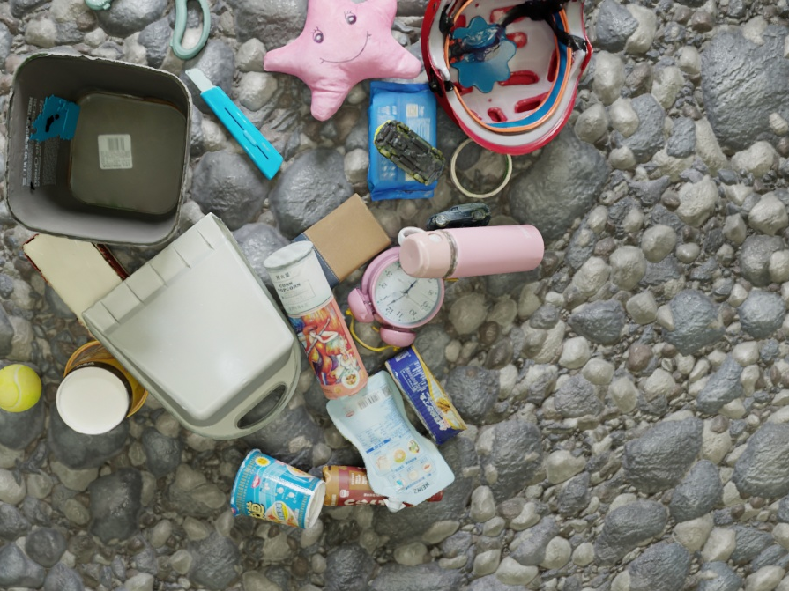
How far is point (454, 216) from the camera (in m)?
1.102
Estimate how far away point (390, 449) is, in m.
1.126
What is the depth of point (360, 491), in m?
1.149
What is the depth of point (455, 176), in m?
1.113
